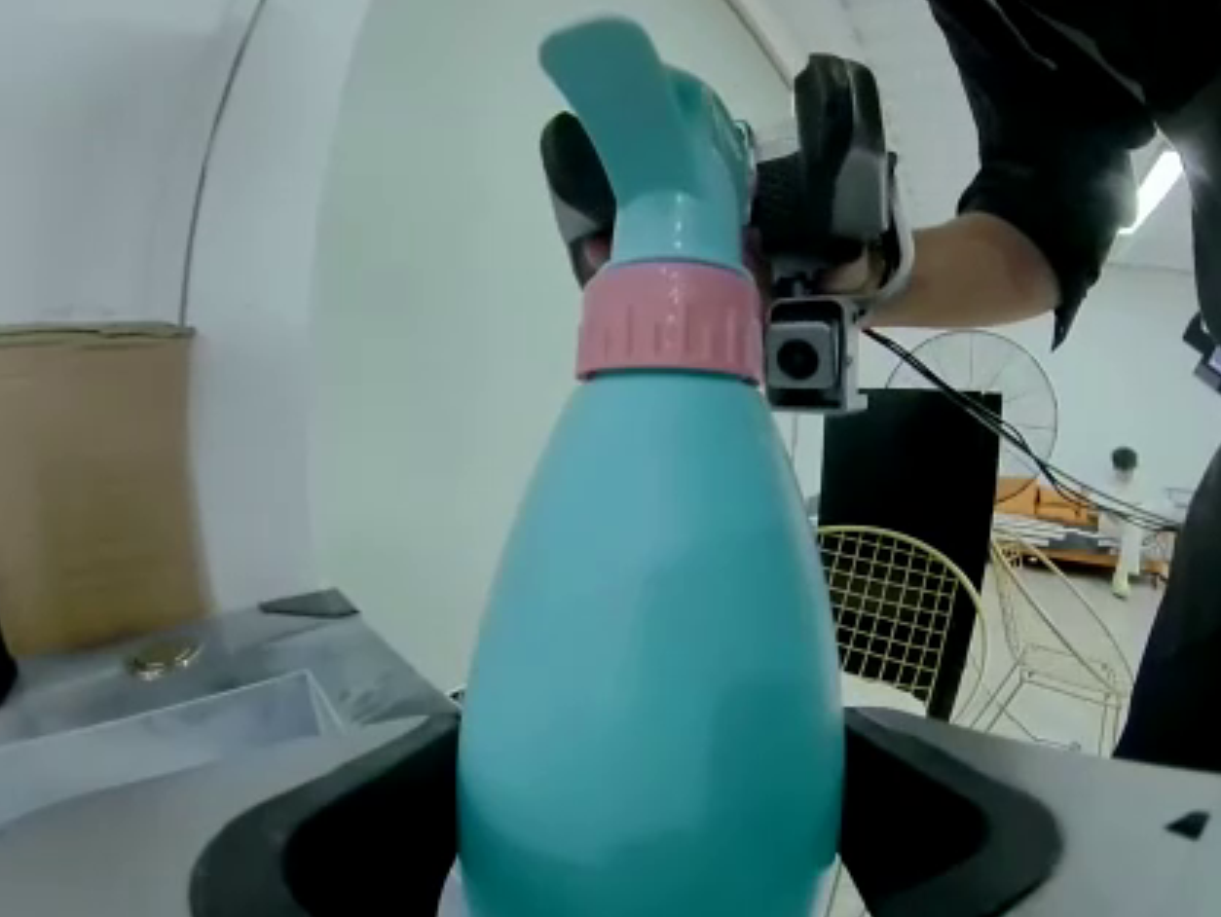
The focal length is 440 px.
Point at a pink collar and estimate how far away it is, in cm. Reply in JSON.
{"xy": [673, 319], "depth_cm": 7.5}
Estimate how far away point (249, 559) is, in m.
0.27
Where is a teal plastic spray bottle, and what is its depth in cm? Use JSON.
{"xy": [661, 716], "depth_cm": 6.2}
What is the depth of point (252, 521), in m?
0.27
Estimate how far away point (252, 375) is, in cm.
25.8
